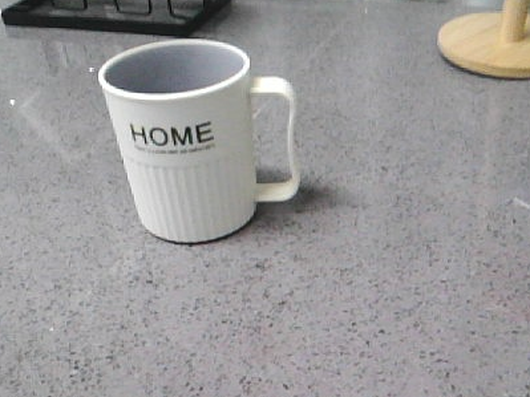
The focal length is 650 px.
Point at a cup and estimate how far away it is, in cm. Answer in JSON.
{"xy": [179, 77], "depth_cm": 39.9}
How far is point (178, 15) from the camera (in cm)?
70.2
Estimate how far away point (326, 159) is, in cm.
46.7
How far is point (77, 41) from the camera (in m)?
0.666
